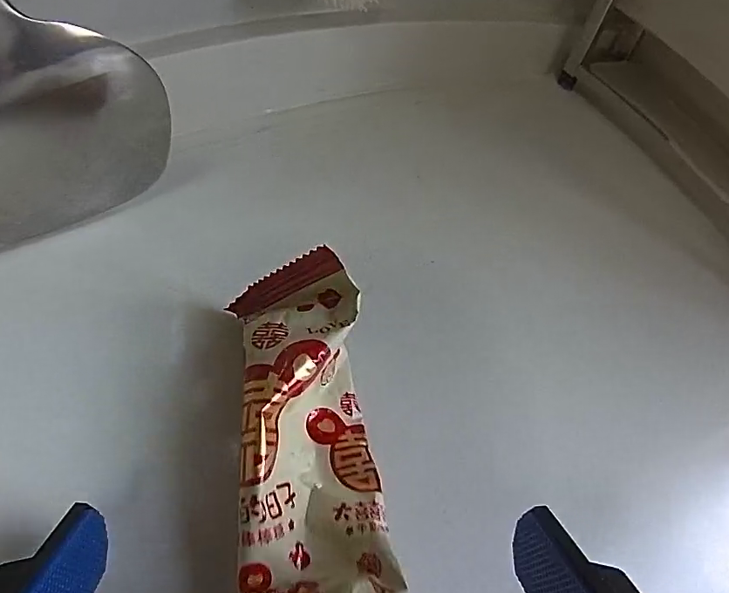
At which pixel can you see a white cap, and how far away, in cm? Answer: white cap not found
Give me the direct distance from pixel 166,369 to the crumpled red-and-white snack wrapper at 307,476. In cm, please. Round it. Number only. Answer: 6
